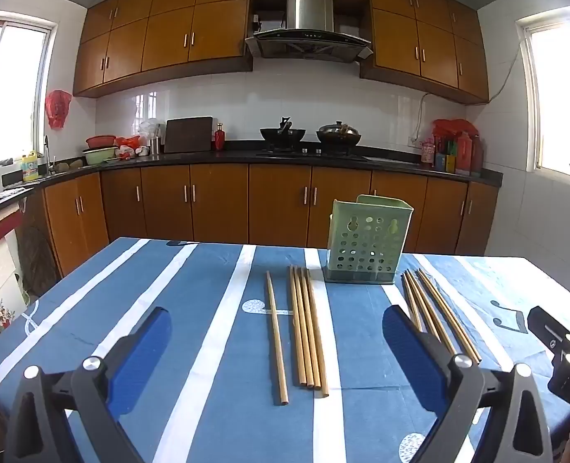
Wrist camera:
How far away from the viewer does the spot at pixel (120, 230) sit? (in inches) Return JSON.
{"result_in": 64.5}
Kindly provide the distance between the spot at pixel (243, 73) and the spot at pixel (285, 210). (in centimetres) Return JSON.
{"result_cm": 124.2}
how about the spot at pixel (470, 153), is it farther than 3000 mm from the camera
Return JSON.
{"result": false}
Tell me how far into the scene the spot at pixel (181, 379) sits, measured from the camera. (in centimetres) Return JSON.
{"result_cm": 21.6}
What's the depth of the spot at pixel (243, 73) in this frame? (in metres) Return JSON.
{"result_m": 1.790}
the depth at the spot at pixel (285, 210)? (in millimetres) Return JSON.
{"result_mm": 1578}
